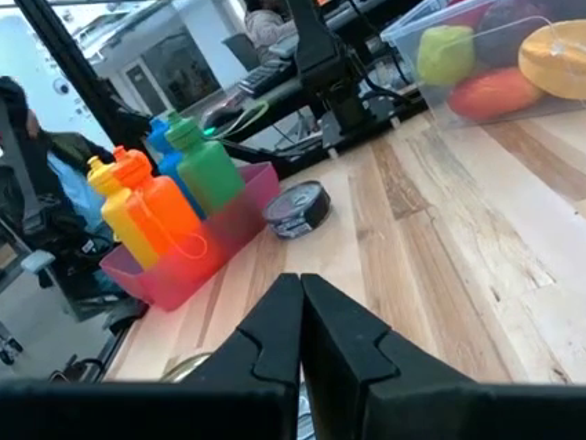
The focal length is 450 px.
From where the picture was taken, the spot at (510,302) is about 0.316 m away.
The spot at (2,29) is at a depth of 3.743 m.
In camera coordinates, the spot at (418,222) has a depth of 0.457 m.
